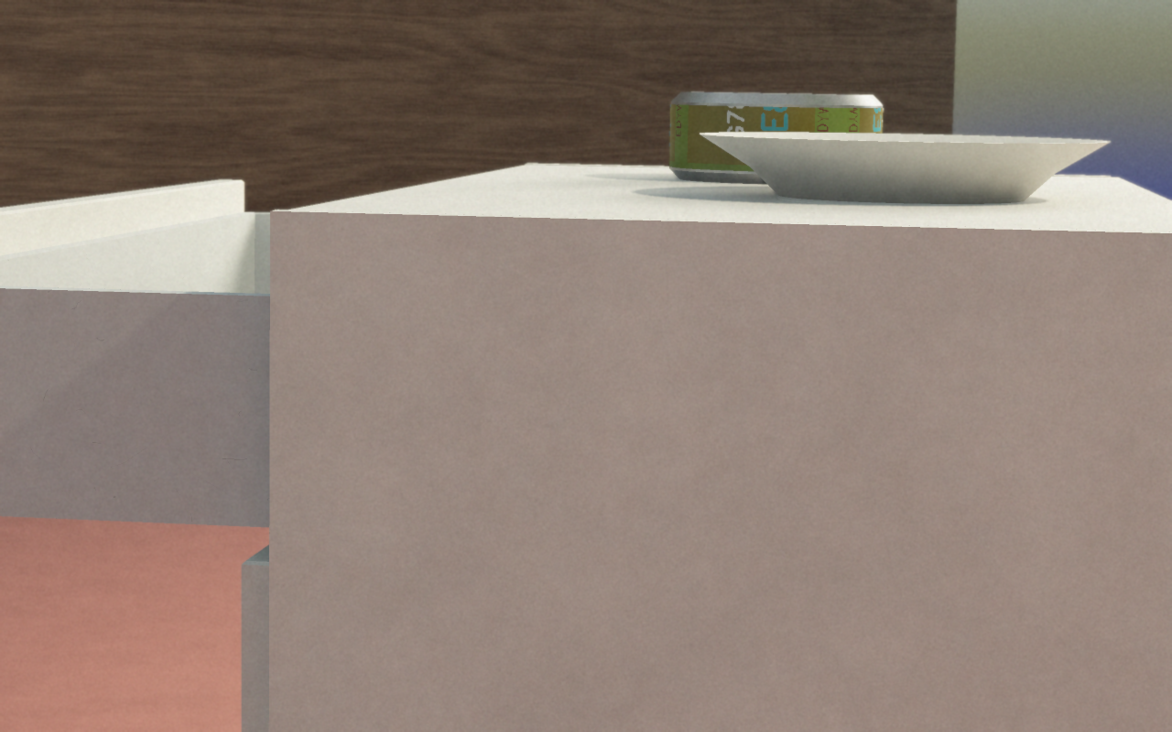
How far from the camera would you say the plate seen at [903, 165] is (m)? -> Around 0.788 metres.
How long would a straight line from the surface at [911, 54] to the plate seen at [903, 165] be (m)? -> Around 5.588 metres.
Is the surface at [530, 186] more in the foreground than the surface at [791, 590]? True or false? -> False.
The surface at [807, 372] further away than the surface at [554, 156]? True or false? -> False.
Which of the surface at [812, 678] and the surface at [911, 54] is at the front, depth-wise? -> The surface at [812, 678].
